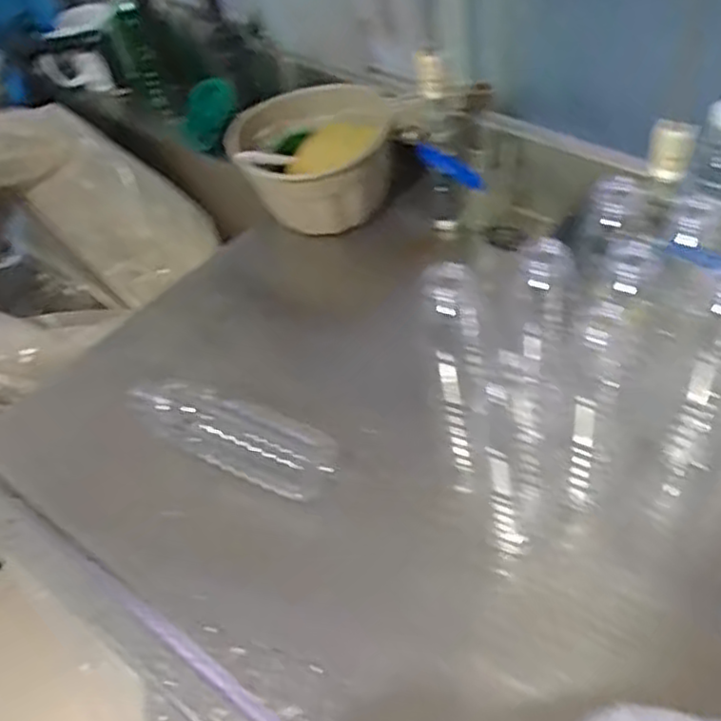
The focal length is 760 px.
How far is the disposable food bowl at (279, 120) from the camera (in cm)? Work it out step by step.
Opposite edges: (226, 153), (391, 153)
Actual span ≈ 19.7 cm
Apparent span = 391 - 226 = 165 px
Distance = focal length · actual span / apparent span = 760 · 19.7 / 165 = 90.7 cm
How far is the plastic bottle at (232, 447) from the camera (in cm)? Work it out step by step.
Opposite edges: (130, 390), (332, 477)
Actual span ≈ 19.7 cm
Apparent span = √((332 - 130)² + (477 - 390)²) = 220 px
Distance = focal length · actual span / apparent span = 760 · 19.7 / 220 = 68.1 cm
